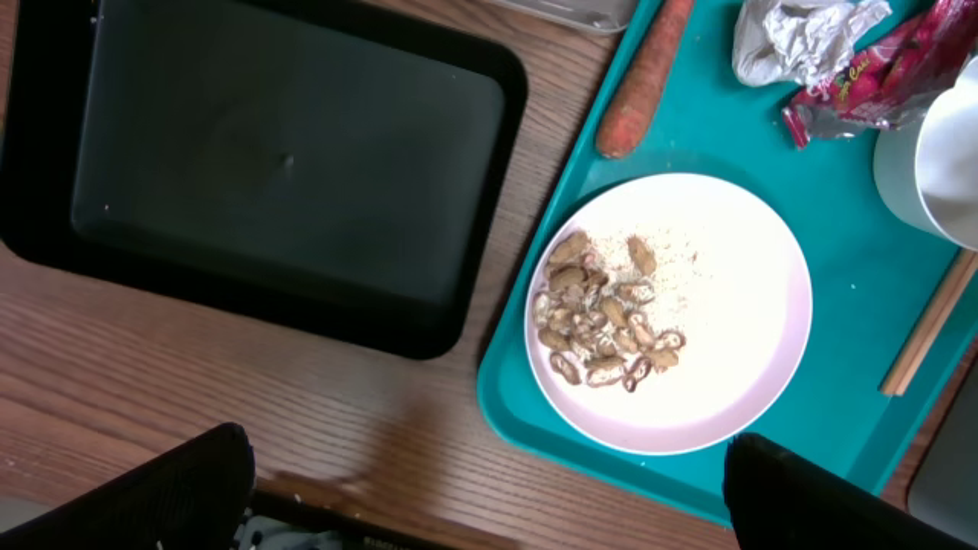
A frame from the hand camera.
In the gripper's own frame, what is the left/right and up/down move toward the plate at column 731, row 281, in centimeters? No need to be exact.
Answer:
right 16 centimeters / down 7 centimeters
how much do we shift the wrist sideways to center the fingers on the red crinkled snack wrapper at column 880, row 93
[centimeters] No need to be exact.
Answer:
right 23 centimeters
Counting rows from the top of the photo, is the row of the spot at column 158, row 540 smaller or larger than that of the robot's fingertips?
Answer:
larger
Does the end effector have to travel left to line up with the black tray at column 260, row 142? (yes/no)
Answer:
yes
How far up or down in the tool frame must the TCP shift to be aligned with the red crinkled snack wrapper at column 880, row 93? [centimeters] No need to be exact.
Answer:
up 4 centimeters
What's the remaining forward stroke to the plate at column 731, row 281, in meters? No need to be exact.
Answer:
0.22 meters
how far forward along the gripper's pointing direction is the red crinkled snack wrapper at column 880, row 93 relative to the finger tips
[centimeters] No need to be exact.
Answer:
24 centimeters
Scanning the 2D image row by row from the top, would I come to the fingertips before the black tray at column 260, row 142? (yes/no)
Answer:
no
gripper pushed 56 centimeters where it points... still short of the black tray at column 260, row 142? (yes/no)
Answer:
no
